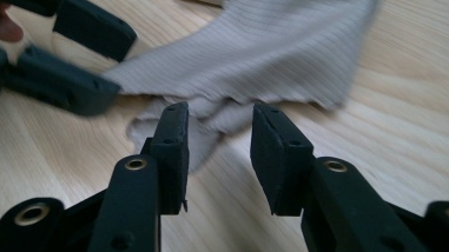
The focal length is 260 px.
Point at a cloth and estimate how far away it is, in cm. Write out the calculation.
Location: (272, 54)
Opposite edges: (106, 73), (354, 73)
Apparent size = 354 - 106 = 248 px
Actual size ≈ 12.7 cm
Depth = focal length · actual size / apparent size = 260 · 12.7 / 248 = 13.3 cm
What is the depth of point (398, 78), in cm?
13.1
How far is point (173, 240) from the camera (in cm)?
10.6
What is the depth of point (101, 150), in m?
0.132
